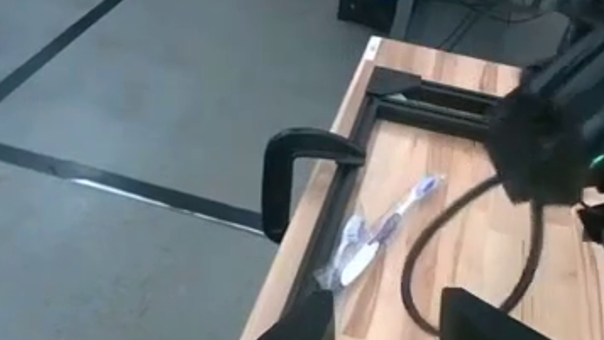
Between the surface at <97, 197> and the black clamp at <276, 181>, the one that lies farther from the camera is the surface at <97, 197>.
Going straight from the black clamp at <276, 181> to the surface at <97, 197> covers 1.30 meters.
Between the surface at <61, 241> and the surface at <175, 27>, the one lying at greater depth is the surface at <175, 27>.
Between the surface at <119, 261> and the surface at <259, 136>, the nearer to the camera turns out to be the surface at <119, 261>.
